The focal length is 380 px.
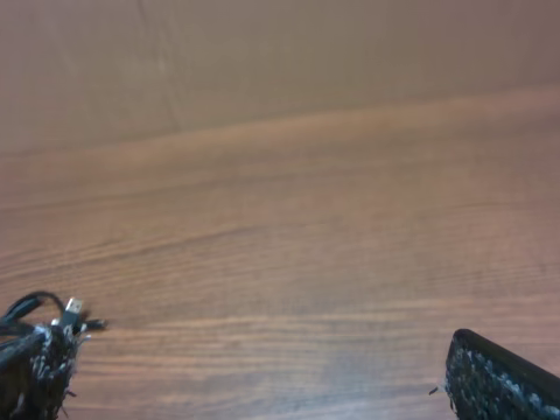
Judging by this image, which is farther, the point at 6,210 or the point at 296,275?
the point at 6,210

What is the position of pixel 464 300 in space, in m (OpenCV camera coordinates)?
(0.159, 0.078, 0.332)

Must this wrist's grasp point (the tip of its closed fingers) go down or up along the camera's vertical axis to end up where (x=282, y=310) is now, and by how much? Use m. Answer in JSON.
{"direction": "down", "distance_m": 0.057}

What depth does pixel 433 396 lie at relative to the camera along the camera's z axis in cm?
27.7

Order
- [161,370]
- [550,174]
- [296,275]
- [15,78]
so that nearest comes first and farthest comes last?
1. [161,370]
2. [296,275]
3. [550,174]
4. [15,78]

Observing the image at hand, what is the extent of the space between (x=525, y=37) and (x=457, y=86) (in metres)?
0.106

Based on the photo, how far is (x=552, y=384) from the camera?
0.067 metres

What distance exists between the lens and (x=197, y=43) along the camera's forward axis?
552 mm

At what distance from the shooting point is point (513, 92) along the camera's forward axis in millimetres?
595

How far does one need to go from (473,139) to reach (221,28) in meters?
0.383

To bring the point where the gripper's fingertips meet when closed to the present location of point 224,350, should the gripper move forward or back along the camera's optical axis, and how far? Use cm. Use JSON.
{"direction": "forward", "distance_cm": 22.6}

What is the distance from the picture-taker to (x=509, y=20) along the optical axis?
54.7 cm

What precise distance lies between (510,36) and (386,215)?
0.368 metres

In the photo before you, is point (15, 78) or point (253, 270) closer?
point (253, 270)

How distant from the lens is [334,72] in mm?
587

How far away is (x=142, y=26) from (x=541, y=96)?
0.598 meters

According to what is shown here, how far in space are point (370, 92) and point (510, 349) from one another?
43.2 cm

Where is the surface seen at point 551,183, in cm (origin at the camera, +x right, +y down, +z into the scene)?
(30.2, -2.9, 43.1)

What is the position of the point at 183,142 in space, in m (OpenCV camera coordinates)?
(-0.155, -0.108, 0.603)

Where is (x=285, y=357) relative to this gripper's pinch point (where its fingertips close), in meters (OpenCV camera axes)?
(0.008, 0.087, 0.216)

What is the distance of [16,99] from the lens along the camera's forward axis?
596 millimetres

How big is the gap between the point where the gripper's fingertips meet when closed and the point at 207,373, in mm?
242

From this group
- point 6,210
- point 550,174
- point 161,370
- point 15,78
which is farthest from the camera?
point 15,78

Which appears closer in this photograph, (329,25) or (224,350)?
(224,350)

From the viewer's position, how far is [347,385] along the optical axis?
0.289 meters

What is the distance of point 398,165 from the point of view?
491 mm

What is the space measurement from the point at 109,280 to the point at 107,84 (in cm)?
34.6
